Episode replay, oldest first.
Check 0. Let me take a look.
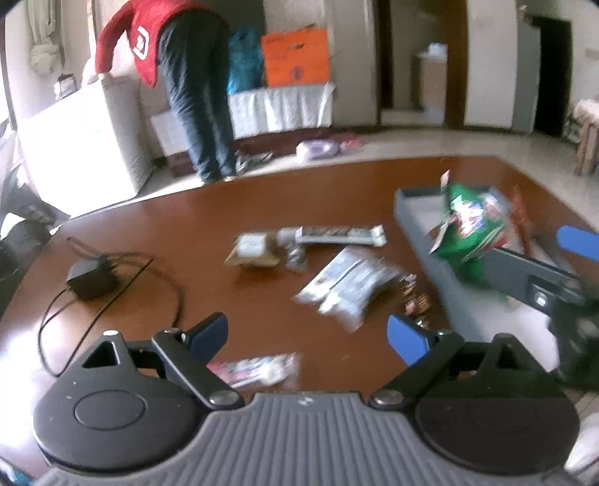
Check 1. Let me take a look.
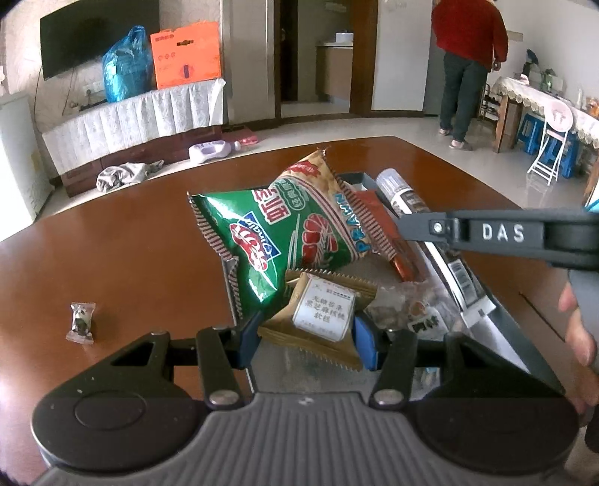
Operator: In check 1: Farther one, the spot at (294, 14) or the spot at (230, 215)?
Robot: spot at (294, 14)
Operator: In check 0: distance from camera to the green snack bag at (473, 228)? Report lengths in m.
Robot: 0.225
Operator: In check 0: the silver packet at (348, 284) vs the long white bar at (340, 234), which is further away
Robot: long white bar
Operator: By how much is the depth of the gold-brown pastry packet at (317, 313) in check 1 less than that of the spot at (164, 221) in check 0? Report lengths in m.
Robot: 0.338
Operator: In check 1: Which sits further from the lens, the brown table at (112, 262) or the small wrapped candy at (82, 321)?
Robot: brown table
